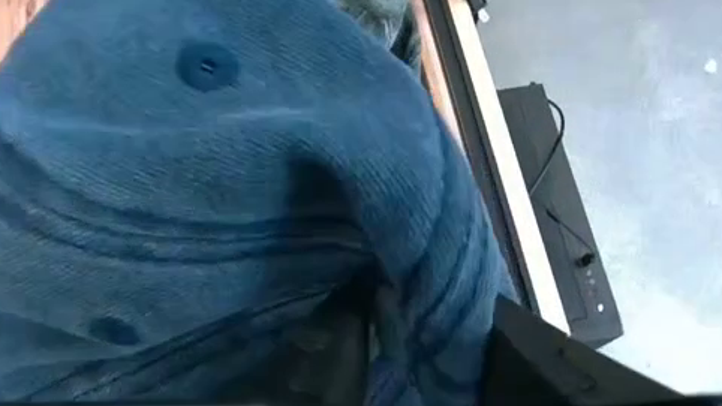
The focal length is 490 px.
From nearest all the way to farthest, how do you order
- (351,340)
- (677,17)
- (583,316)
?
(351,340)
(583,316)
(677,17)

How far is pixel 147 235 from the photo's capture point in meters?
0.089

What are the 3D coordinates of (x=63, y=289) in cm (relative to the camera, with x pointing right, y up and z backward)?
(-5.8, -1.7, -9.4)

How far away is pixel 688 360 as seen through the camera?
3.798 feet

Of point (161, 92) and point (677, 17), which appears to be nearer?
point (161, 92)

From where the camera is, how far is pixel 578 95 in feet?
4.663

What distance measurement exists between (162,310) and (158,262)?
0.012 meters

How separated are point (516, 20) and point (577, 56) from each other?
0.721 ft

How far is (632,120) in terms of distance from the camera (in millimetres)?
1388

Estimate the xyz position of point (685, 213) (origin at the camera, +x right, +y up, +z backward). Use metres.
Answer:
(0.878, -0.028, -1.288)

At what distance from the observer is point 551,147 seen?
82.9 cm

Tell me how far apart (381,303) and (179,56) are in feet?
0.197

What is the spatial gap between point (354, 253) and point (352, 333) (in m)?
0.022

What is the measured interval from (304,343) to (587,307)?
2.507 feet

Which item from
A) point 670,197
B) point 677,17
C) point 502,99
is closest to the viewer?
point 502,99

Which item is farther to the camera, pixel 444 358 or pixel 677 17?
pixel 677 17

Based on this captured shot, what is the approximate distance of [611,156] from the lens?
1.350 m

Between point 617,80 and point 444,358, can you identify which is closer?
point 444,358

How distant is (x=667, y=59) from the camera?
1.460 m

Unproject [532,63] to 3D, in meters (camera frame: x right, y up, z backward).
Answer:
(0.519, 0.421, -1.462)

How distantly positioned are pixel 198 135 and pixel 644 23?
5.856ft

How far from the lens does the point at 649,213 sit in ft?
4.233

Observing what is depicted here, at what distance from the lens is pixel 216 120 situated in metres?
0.085
